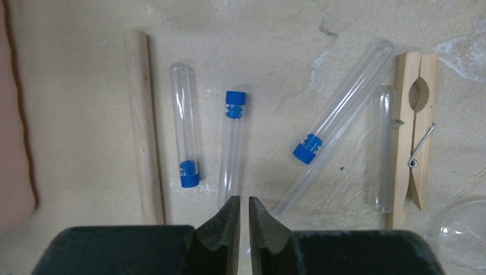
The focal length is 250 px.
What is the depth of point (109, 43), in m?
0.177
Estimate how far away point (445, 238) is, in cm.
15.4
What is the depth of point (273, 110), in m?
0.163
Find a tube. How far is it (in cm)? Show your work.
Pixel: (183, 89)
Edge pixels: (180, 62), (192, 186)
Size in the image = sqrt((192 - 180)^2 + (186 - 62)^2) = 125 px
Actual size ≈ 8.4 cm
Depth = focal length * actual size / size in the image = 250 * 8.4 / 125 = 16.8 cm
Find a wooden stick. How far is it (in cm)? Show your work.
Pixel: (136, 36)
Edge pixels: (133, 128), (154, 126)
Size in the image = sqrt((154 - 133)^2 + (128 - 126)^2) = 21 px
Actual size ≈ 1.4 cm
Depth = focal length * actual size / size in the image = 250 * 1.4 / 21 = 16.7 cm
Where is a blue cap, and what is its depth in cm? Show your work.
Pixel: (235, 97)
Edge pixels: (226, 97), (245, 98)
Size in the image = sqrt((245 - 226)^2 + (98 - 97)^2) = 19 px
Actual size ≈ 1.2 cm
Depth = focal length * actual size / size in the image = 250 * 1.2 / 19 = 15.8 cm
